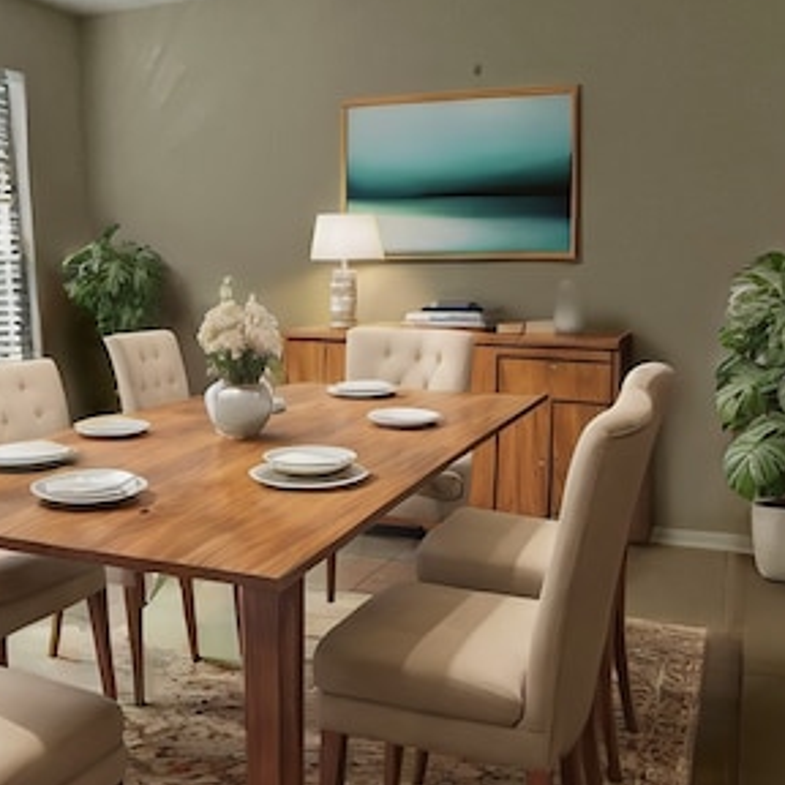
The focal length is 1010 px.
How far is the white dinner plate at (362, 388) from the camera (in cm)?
328.2
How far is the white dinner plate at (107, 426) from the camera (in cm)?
268.4
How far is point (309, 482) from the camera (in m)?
2.07
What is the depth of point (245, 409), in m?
2.53
